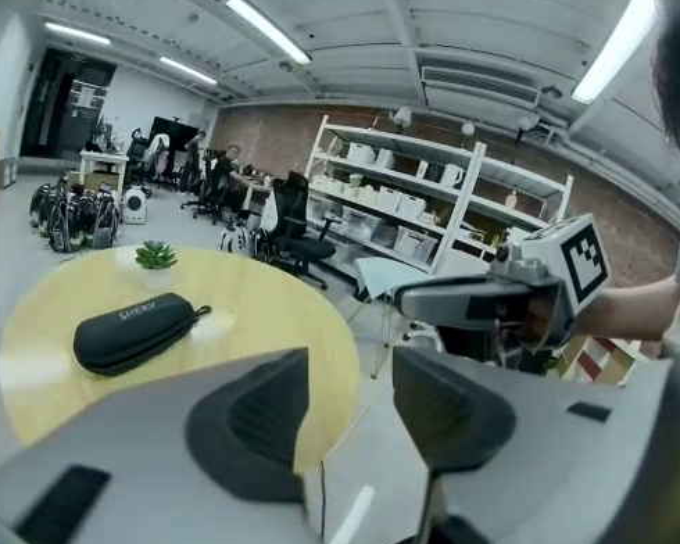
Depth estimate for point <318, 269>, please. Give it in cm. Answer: I'd say 267.6 centimetres.
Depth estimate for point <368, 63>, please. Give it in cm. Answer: I'd say 193.7 centimetres.
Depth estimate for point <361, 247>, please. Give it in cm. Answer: I'd say 266.8 centimetres.
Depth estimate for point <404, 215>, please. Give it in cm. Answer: I'd say 209.9 centimetres.
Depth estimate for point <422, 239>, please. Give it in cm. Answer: I'd say 197.1 centimetres.
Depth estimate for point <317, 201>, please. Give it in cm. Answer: I'd say 255.1 centimetres.
